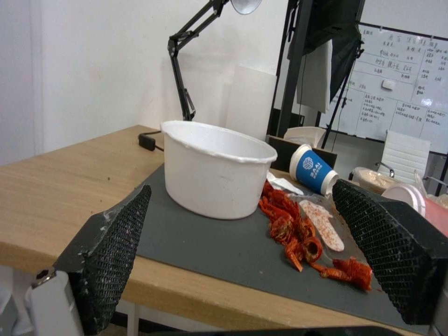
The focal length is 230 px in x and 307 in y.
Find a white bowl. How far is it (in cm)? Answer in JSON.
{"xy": [217, 172], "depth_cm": 33.7}
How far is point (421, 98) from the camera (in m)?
2.294
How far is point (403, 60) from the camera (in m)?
2.245
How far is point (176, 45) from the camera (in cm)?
71.1
